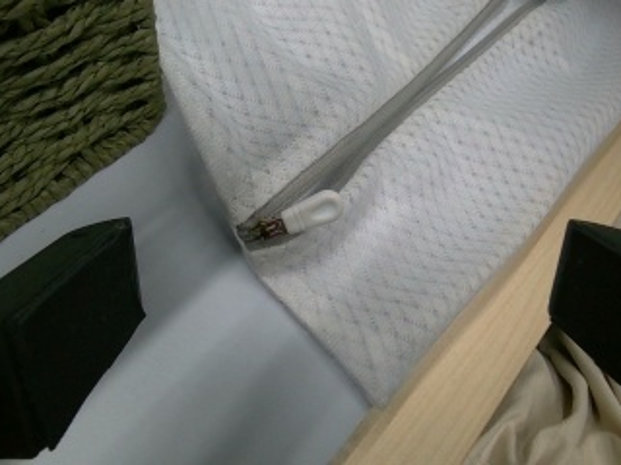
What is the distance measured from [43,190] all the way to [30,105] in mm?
33

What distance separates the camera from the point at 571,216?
21.0 cm

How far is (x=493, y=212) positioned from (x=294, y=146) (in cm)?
8.9

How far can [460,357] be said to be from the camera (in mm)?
172

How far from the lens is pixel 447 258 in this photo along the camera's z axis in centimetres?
16.5

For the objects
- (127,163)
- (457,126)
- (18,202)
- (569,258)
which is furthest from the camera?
(457,126)

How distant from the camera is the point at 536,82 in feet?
0.683

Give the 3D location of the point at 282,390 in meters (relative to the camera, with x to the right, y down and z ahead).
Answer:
(-0.009, 0.052, 0.138)

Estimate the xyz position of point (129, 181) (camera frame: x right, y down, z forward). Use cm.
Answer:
(-6.5, -1.9, 15.2)

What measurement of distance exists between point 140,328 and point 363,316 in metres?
0.075

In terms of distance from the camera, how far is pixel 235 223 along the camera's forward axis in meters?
0.140

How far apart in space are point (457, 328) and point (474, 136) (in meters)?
0.085

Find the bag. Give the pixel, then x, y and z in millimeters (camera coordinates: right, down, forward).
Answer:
(410, 194), at (41, -16, 172)

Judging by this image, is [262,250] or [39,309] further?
[262,250]

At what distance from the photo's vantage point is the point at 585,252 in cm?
8.2

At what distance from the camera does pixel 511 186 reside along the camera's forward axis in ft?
0.591

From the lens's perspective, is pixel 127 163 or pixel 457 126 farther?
pixel 457 126

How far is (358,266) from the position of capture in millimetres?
158
